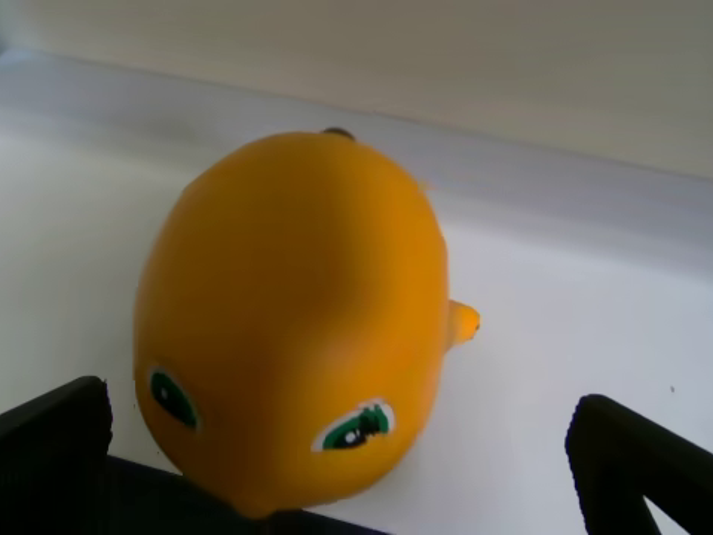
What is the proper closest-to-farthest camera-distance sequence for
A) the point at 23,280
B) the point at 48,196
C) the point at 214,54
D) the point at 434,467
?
the point at 434,467, the point at 23,280, the point at 48,196, the point at 214,54

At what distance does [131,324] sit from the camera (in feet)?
0.656

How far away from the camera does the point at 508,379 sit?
0.203 metres

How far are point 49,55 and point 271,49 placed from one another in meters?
0.146

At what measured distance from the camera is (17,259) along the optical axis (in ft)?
0.688

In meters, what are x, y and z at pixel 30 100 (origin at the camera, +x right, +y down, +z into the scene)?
(-0.185, -0.095, 0.257)

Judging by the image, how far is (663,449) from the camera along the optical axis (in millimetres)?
78

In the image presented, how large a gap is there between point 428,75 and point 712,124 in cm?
13.2

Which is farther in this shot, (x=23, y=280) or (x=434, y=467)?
(x=23, y=280)

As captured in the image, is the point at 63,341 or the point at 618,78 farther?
the point at 618,78

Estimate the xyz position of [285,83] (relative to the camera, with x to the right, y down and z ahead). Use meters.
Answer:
(-0.039, -0.101, 0.262)

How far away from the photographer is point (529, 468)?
186mm

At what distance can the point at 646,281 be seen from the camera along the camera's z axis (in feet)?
0.754

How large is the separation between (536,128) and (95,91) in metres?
0.245

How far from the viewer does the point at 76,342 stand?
0.194 meters

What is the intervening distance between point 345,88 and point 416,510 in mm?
203

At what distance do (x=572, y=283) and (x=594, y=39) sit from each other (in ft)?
0.342

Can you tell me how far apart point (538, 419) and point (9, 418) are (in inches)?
7.12

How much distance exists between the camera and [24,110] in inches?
9.97

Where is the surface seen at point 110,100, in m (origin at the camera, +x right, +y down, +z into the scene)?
(-0.140, -0.095, 0.262)

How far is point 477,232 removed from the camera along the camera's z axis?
23.6cm

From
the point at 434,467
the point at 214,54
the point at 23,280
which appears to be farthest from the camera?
the point at 214,54

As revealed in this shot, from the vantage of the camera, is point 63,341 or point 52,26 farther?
point 52,26
